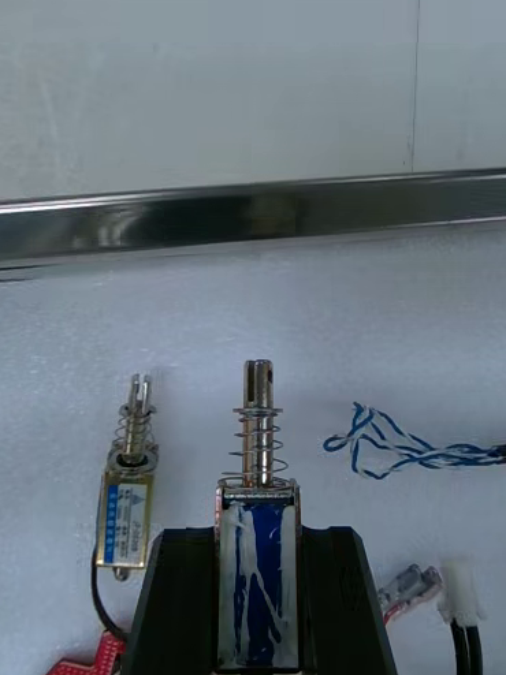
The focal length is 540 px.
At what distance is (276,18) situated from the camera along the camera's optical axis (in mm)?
127

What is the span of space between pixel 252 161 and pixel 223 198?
3.3cm

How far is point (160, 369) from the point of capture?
0.15 m

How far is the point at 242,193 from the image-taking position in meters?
0.11

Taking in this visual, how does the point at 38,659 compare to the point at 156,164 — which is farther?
the point at 38,659

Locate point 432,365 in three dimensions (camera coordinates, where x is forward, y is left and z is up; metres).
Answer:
(0.161, -0.054, -0.008)

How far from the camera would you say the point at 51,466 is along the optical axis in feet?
0.51

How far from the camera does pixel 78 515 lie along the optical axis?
0.16 metres

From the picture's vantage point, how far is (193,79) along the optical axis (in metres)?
0.13

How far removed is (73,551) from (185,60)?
142 millimetres

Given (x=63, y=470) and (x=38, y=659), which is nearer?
(x=63, y=470)

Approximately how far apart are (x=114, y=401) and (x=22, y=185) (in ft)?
0.20

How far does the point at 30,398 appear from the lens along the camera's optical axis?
0.484 ft

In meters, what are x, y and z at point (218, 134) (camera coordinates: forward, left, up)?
(0.134, 0.009, 0.052)

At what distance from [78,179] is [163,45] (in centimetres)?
3.9

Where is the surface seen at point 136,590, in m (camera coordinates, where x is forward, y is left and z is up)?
(0.173, 0.036, -0.078)

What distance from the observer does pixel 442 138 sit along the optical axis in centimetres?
14.3

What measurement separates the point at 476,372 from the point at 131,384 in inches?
4.02

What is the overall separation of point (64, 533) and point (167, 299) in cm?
7.7

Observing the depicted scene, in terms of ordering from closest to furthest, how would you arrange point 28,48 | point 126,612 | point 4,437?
point 28,48
point 4,437
point 126,612

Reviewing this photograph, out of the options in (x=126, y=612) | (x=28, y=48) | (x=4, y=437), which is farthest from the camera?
(x=126, y=612)

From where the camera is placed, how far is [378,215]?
117 mm
